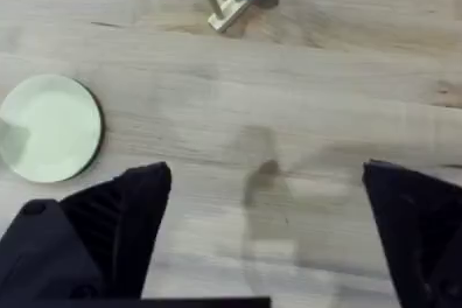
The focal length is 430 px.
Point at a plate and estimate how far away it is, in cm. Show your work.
Pixel: (49, 128)
Edge pixels: (49, 75), (49, 182)
Span in pixels = 182 − 75 = 107 px
Real span ≈ 11.5 cm
Distance = focal length × real span / span in pixels = 430 × 11.5 / 107 = 46.2 cm
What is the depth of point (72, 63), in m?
0.460
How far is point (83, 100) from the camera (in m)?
0.454
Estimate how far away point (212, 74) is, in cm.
44.9
